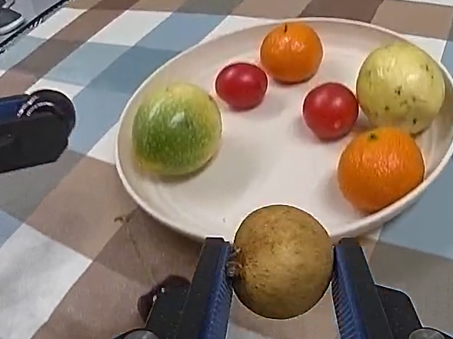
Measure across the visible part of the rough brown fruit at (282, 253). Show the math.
True size ≈ 3.1 cm
Endpoints: (273, 319), (290, 206)
Size in pixels = sqrt((290 - 273)^2 + (319 - 206)^2) = 114 px
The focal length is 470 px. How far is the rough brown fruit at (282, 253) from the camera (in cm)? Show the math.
Depth = focal length * true size / size in pixels = 470 * 3.1 / 114 = 12.8 cm
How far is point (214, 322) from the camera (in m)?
0.089
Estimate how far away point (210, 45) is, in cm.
35.2
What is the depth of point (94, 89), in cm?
38.6
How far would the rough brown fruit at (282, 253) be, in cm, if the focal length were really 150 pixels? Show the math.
Depth = focal length * true size / size in pixels = 150 * 3.1 / 114 = 4.1 cm
